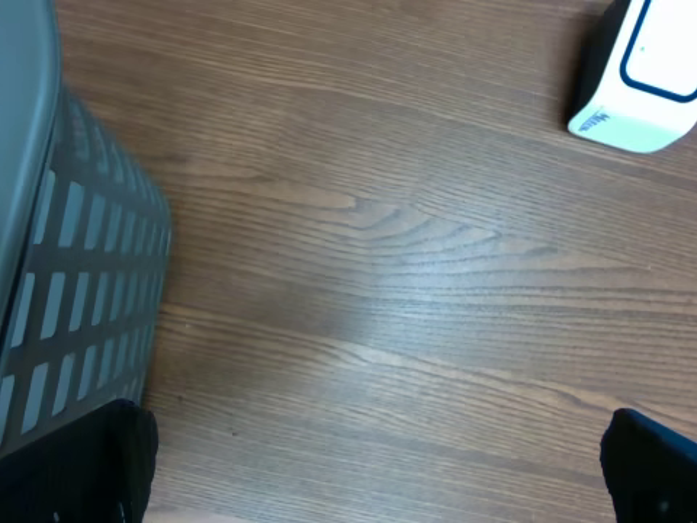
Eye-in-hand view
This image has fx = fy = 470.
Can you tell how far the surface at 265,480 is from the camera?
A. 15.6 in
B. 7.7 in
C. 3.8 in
A
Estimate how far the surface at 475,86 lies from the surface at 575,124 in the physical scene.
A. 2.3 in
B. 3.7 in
B
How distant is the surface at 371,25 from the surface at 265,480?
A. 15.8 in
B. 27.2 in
A
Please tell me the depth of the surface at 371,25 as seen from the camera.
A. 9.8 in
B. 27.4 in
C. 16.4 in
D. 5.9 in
C
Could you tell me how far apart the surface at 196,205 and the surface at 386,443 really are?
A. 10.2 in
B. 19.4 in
A
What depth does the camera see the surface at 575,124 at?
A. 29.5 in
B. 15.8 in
B
